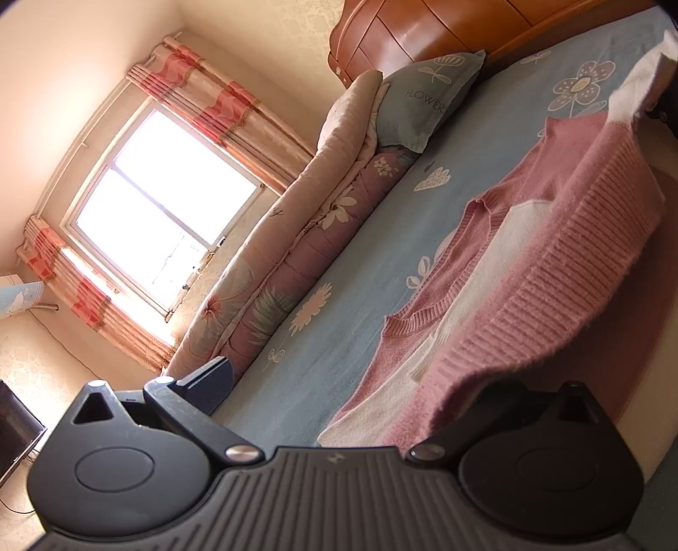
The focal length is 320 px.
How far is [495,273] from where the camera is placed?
0.259 metres

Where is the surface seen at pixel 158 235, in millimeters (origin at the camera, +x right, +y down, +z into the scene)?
(-1456, -425, 2290)

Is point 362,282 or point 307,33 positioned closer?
point 362,282

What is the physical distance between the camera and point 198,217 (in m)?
2.335

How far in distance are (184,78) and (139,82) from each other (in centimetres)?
40.1

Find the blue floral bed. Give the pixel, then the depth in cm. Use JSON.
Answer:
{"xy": [339, 339], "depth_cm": 49.2}

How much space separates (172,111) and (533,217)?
2.739 m

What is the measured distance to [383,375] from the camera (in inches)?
13.00

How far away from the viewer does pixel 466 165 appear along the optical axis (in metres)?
0.510

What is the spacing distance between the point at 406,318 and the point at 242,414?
0.447m

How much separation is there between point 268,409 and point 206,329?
1.356 feet

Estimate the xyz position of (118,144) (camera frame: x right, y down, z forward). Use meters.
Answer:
(-1.871, -1.225, 2.044)

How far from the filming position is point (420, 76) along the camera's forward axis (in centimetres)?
73.3

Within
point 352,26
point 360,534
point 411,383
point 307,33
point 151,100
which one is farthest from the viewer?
point 151,100

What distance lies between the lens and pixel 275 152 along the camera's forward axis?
2190 millimetres

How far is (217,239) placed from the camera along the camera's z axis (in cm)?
234.7

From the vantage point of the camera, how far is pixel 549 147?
29.6 cm

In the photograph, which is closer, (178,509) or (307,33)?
(178,509)
